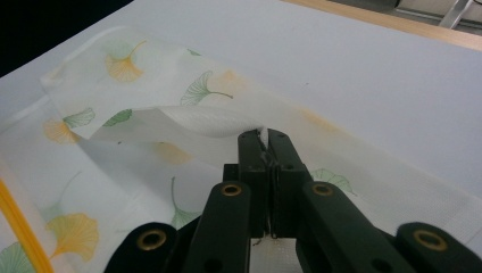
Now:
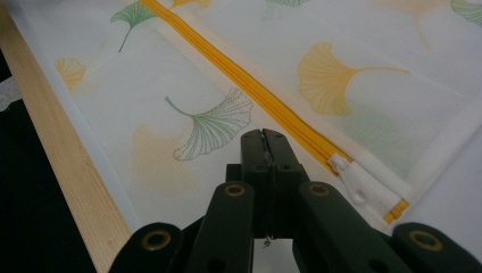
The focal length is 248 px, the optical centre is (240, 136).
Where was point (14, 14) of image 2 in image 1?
out of view
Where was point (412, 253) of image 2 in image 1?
on the gripper
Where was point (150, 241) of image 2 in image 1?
on the gripper
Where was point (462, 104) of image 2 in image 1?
out of view
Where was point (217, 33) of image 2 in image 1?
out of view
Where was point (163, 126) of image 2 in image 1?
out of view
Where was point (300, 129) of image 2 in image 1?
out of view
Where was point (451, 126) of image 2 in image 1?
out of view
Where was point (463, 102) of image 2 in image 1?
out of view
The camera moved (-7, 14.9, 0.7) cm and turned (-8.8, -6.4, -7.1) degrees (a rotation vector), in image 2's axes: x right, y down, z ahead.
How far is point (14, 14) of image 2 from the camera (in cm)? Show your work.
Match in image 1: out of view, so can't triangulate
Depth ≈ 24.5 cm
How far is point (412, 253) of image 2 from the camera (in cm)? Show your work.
Match in image 1: it moves with the camera, so can't triangulate
Depth ≈ 5.0 cm
